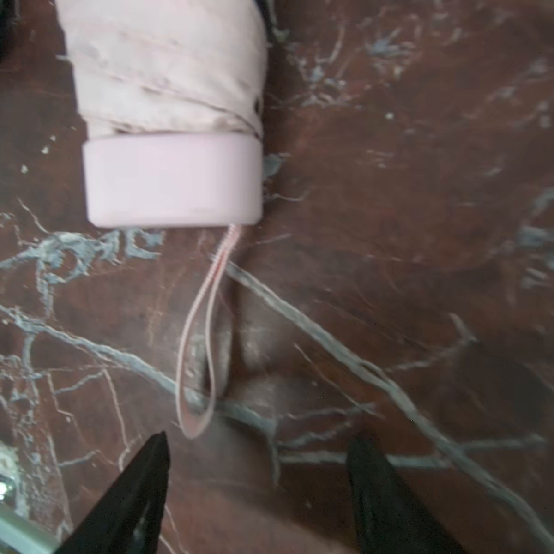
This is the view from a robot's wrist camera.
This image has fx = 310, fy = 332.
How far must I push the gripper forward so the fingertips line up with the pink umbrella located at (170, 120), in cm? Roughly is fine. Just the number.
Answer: 3
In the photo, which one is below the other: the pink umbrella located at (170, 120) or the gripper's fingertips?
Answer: the gripper's fingertips
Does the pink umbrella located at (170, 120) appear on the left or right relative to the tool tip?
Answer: left
